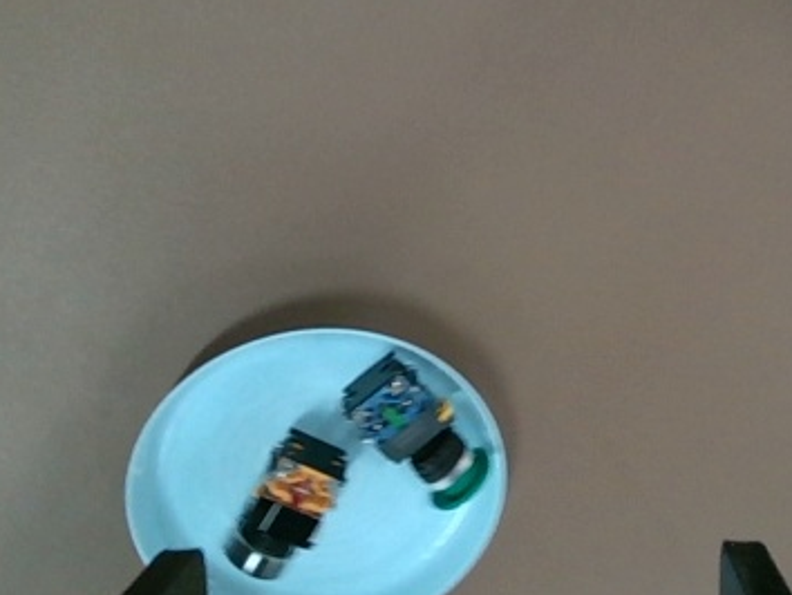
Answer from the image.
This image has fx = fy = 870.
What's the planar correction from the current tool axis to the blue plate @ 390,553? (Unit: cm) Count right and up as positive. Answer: (-6.4, -14.2)
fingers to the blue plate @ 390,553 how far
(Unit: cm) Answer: 33.9
